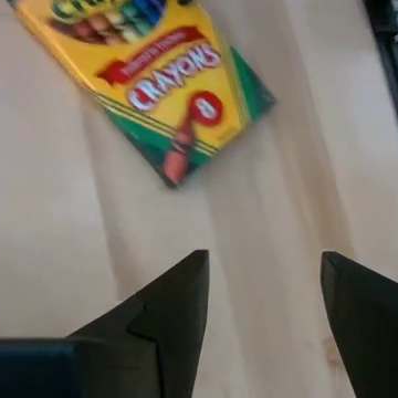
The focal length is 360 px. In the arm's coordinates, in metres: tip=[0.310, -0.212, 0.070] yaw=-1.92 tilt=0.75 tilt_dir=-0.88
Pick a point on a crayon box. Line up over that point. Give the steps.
Crayon box: at (158, 66)
Spot straight below the gripper: (201, 278)
Offset right in the picture ≈ -0.028 m
Offset up in the picture ≈ 0.093 m
Picture right, in the arm's axes = (cos(yaw), sin(yaw)) = (cos(-1.92), sin(-1.92)) = (-0.342, -0.940)
Picture up, in the arm's axes = (-sin(yaw), cos(yaw)) = (0.940, -0.342)
Move = offset right * picture right + offset up * picture up = -0.028 * (-0.342, -0.940) + 0.093 * (0.940, -0.342) = (0.097, -0.005) m
Goal = tip + move = (0.310, -0.212) + (0.097, -0.005) = (0.407, -0.217) m
Length of the move = sqrt(0.097^2 + (-0.005)^2) = 0.097 m
Lined up already (within 0.02 m)? 0.097 >= 0.02, so no
